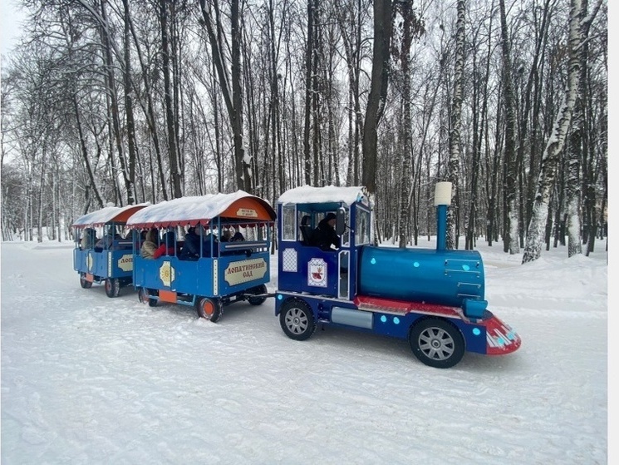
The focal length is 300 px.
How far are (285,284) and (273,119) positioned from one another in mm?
13475

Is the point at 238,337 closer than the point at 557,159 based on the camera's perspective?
Yes

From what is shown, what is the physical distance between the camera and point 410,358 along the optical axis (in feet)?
15.8

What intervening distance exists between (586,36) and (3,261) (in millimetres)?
30364

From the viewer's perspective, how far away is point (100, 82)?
1485cm

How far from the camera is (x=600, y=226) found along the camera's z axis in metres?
29.9

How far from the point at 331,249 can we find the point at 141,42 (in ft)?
56.4

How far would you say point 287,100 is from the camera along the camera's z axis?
68.6 ft

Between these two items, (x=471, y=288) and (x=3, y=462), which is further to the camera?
(x=471, y=288)

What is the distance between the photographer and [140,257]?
806 centimetres

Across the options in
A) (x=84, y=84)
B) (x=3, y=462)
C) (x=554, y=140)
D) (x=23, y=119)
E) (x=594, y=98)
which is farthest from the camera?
(x=23, y=119)

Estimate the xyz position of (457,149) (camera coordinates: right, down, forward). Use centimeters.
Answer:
(545, -306, 1106)

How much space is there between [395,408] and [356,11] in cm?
1686

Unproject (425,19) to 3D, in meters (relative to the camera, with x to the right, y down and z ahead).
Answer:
(4.03, -7.37, 10.39)

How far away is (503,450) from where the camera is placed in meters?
2.84

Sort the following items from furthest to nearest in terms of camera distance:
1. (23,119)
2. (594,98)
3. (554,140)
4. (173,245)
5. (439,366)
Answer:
(23,119), (594,98), (554,140), (173,245), (439,366)

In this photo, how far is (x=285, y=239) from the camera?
5757mm

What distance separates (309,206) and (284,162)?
54.1 feet

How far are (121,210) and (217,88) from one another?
14103mm

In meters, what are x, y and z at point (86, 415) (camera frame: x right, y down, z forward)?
(-2.50, 2.05, 3.36)

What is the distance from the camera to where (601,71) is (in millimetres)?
16137

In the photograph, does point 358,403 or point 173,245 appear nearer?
point 358,403

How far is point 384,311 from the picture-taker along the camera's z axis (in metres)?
4.79
